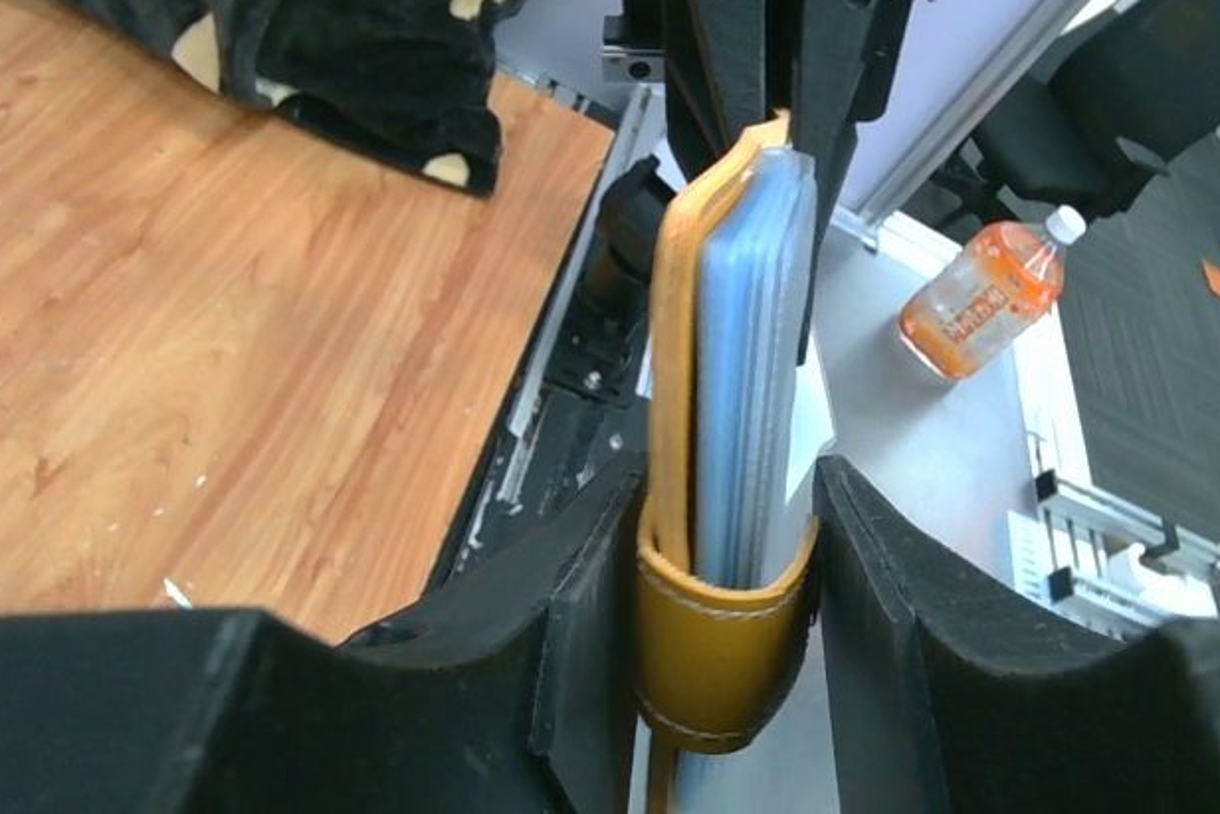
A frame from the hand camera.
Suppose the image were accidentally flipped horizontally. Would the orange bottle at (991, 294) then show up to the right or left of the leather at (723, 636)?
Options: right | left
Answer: left
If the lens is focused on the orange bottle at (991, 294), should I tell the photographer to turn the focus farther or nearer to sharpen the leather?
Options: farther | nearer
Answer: nearer
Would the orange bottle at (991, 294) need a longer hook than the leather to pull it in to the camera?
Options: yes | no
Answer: yes
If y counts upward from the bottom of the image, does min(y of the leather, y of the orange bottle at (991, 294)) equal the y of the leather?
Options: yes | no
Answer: yes
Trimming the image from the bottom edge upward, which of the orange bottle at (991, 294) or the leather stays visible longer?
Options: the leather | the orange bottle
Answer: the orange bottle
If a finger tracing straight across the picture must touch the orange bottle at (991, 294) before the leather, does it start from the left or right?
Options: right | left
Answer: right
